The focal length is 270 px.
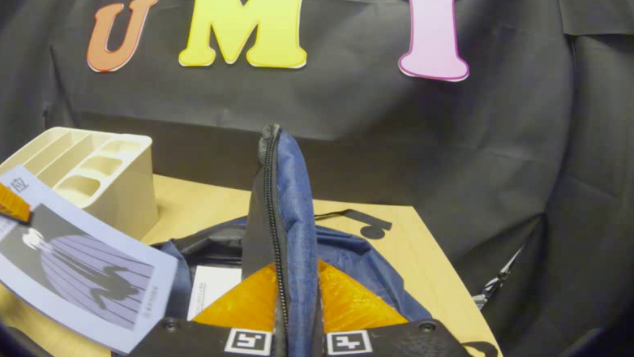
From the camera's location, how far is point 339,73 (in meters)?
0.53

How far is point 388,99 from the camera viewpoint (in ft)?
1.74

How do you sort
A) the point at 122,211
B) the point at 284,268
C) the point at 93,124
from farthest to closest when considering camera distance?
the point at 93,124 → the point at 122,211 → the point at 284,268

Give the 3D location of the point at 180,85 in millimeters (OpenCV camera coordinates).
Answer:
(-353, -274, 591)

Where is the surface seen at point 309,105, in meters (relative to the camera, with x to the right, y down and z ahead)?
(-0.015, -0.182, 0.563)

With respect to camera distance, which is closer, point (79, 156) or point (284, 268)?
point (284, 268)

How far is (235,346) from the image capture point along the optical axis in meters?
0.06

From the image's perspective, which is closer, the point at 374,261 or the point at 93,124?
the point at 374,261

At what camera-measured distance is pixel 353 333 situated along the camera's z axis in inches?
2.87

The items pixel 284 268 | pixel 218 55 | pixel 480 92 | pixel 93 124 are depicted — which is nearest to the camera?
pixel 284 268

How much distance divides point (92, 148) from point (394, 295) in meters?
0.64

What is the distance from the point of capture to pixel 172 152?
0.65m

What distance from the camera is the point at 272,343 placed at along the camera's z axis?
0.228ft

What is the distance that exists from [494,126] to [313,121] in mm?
437

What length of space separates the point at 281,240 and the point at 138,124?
2.387 feet

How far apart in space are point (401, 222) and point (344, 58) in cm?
43.8

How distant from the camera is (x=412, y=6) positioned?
43.2cm

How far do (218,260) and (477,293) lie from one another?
86.1cm

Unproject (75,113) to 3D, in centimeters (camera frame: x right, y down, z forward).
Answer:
(-88.5, -26.0, 64.7)

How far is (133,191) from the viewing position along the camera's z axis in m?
0.37

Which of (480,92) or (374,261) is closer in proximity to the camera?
(374,261)

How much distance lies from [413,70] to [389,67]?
5.0cm

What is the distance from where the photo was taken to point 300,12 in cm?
49.9
